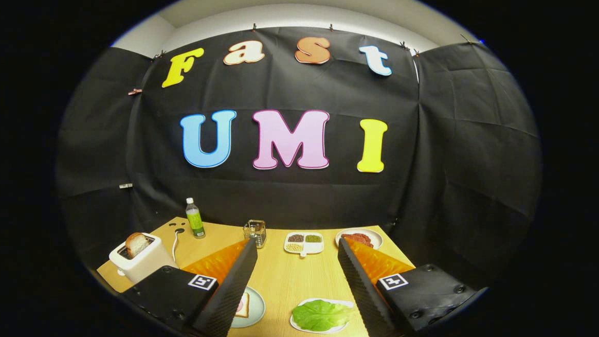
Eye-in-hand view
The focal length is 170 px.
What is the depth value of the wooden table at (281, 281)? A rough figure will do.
About 0.40 metres.
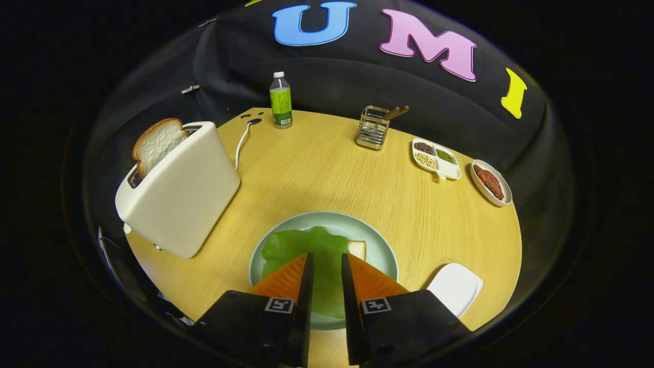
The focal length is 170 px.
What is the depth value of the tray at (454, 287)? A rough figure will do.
About 0.18 metres.
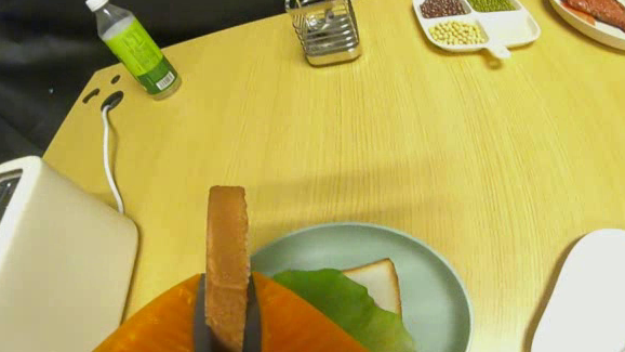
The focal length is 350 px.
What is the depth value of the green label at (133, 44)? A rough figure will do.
About 0.43 metres.
